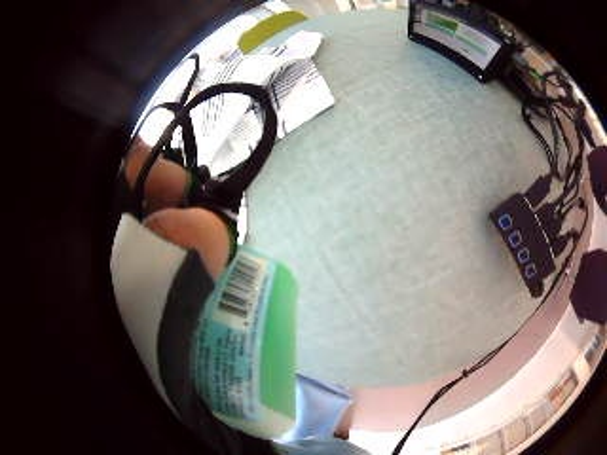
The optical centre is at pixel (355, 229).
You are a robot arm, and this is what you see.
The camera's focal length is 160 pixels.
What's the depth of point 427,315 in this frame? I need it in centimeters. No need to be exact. 14 centimeters
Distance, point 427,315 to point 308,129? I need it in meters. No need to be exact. 0.24 meters
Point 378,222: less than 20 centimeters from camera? yes
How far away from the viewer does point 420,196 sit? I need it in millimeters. 131 millimeters
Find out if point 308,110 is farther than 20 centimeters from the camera no
